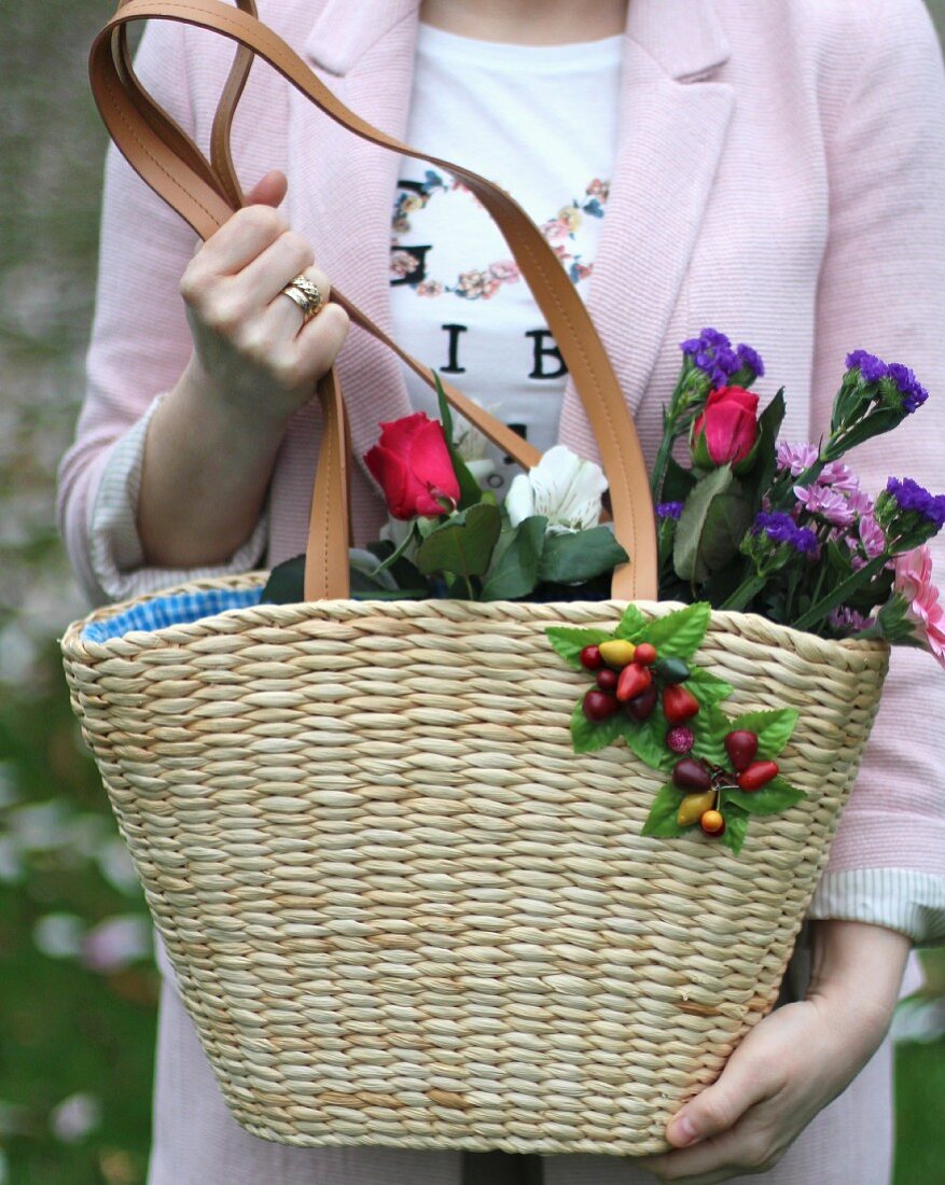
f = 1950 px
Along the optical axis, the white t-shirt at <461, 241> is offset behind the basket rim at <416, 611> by 19.8 cm.
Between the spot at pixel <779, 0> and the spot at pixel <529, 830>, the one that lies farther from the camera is the spot at pixel <779, 0>.
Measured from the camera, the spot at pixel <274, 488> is 110.5 cm away.
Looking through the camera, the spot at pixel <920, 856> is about 102.4 cm away.
